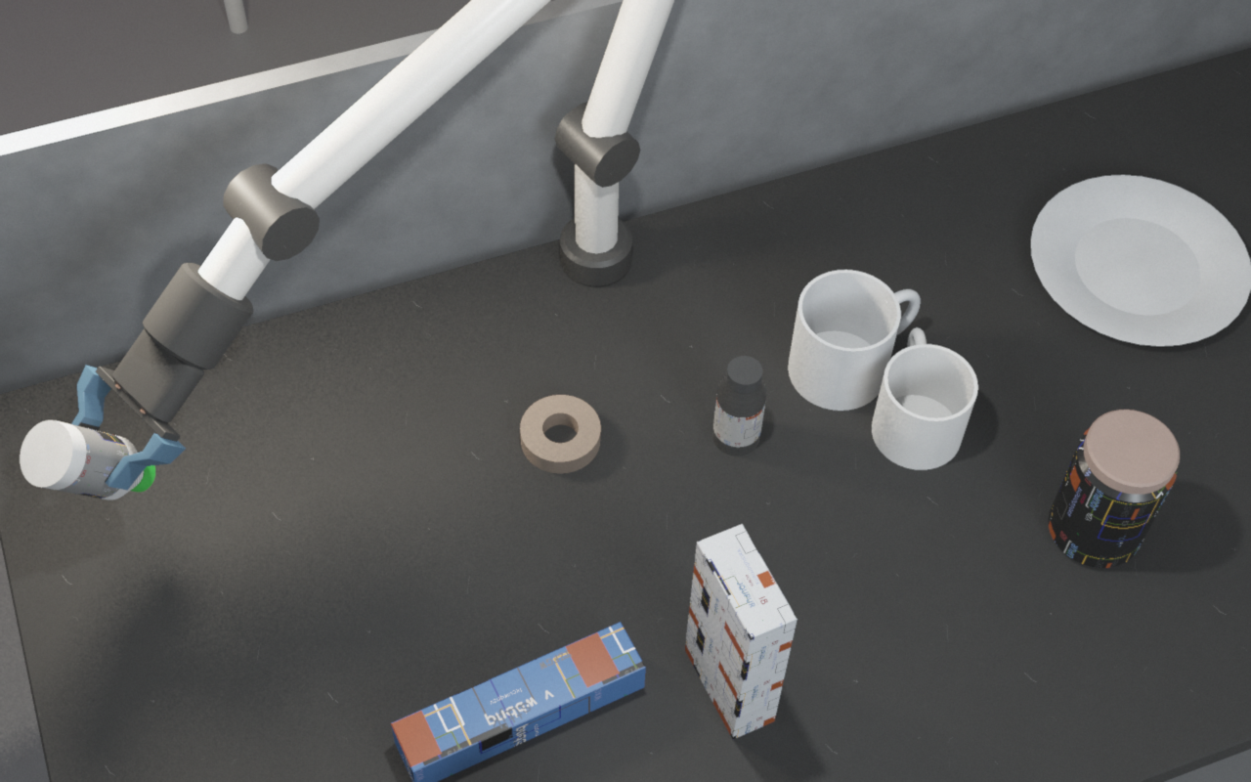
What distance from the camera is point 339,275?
1636 millimetres

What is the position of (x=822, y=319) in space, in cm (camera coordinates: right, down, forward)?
(18.1, -6.6, 160.8)

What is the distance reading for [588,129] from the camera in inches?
59.60

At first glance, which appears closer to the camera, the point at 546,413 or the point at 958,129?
the point at 546,413

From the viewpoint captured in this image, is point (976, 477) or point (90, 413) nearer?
point (90, 413)

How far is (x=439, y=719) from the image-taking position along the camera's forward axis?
4.462 feet

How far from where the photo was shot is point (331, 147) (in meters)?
1.336

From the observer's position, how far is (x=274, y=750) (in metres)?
1.384

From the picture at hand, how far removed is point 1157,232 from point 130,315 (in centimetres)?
97.7

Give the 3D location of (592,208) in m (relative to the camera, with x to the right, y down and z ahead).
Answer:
(-0.030, -0.165, 1.582)

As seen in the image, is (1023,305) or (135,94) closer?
(1023,305)

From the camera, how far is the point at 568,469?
1.532m

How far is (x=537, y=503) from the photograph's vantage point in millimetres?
1518

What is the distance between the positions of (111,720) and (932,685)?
26.06 inches

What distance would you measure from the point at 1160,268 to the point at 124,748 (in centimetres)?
103.7

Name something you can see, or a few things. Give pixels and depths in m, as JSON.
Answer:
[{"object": "box", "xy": [738, 630], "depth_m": 1.273}, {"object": "jar", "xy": [1114, 488], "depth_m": 1.396}]

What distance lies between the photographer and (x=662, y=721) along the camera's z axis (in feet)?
4.608

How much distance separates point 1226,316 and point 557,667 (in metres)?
0.722
